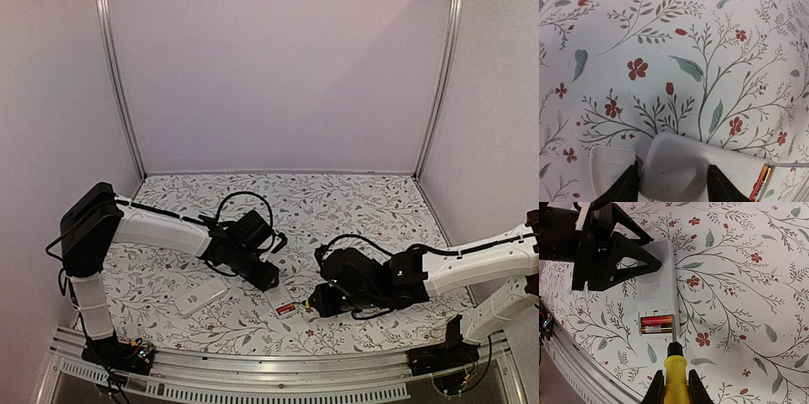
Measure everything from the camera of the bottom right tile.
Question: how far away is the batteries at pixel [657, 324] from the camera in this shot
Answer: Estimated at 17.5 centimeters.

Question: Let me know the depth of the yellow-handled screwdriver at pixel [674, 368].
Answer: Close to 9.3 centimeters.

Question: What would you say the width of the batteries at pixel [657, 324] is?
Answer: Probably around 2.1 centimeters.

